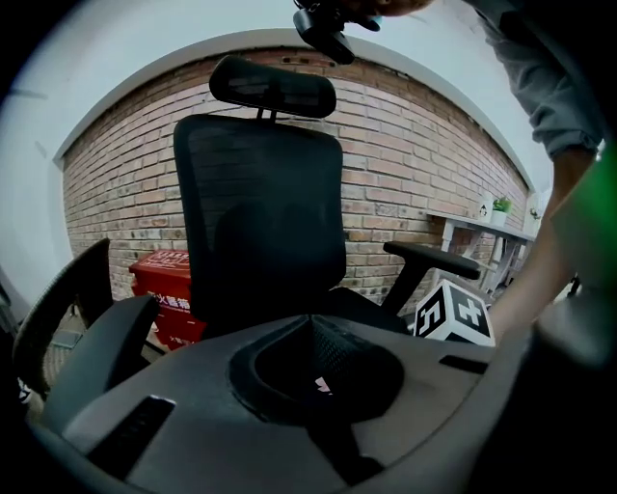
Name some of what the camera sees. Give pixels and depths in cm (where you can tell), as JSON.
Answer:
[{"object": "red box", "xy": [163, 289]}, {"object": "backrest", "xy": [266, 223], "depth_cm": 37.0}]

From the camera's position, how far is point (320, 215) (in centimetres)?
44.6

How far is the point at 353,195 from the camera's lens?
22.43 inches

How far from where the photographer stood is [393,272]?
2.328 ft

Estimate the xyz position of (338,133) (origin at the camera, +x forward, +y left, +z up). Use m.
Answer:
(0.490, -0.117, 0.444)

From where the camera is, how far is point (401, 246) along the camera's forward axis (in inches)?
13.50

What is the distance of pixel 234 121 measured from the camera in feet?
1.052

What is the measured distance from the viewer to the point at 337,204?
18.83 inches

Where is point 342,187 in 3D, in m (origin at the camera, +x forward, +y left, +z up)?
(0.556, -0.134, 0.232)

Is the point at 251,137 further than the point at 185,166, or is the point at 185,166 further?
the point at 251,137

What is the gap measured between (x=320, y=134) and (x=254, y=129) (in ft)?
0.776

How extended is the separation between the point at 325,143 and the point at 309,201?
9.46 inches

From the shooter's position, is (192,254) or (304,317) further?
(192,254)

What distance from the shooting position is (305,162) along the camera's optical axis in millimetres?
424

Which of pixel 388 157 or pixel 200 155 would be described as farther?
pixel 388 157

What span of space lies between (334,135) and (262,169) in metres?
0.343

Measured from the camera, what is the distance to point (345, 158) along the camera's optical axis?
52.2 centimetres

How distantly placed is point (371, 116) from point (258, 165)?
1.768 feet
